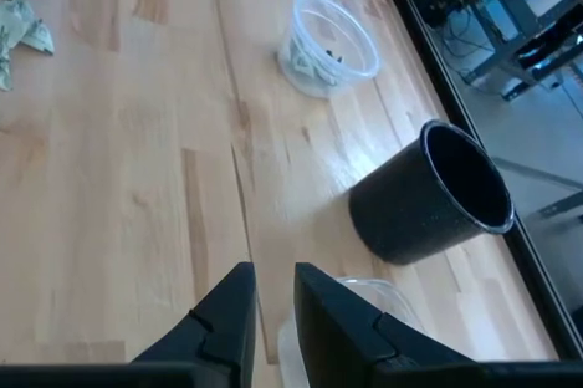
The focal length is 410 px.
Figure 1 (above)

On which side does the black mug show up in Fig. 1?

right

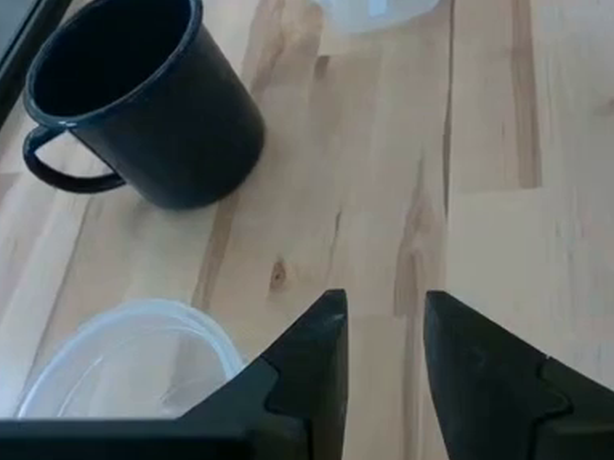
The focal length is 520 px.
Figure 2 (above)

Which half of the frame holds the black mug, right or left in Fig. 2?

left

